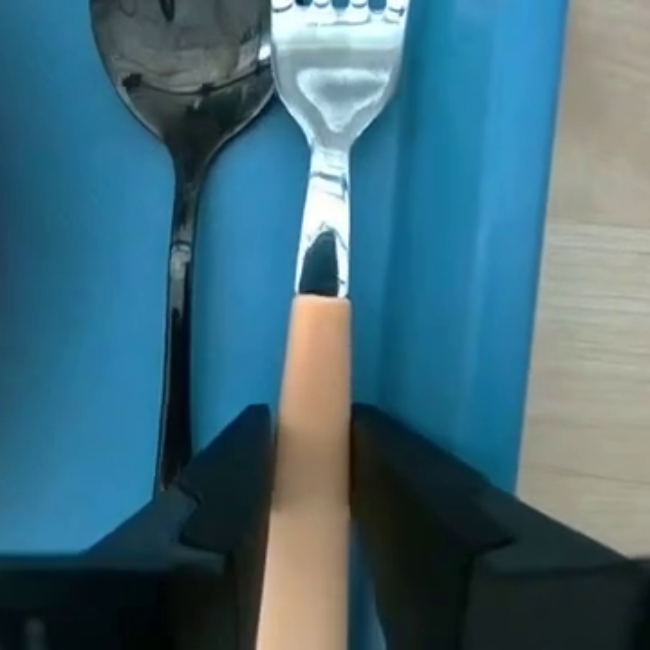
After rotating the image 180 degrees, does the spoon at (181,46) appear to the left of the orange handle at (306,562)? Answer in JSON. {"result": "no"}
When the spoon at (181,46) is pulled away from the fork at (338,46), which side of the spoon at (181,46) goes last, left or right? Answer in JSON. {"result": "right"}
After rotating the image 180 degrees, would the orange handle at (306,562) be shown lower than the spoon at (181,46)? Answer in JSON. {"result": "no"}
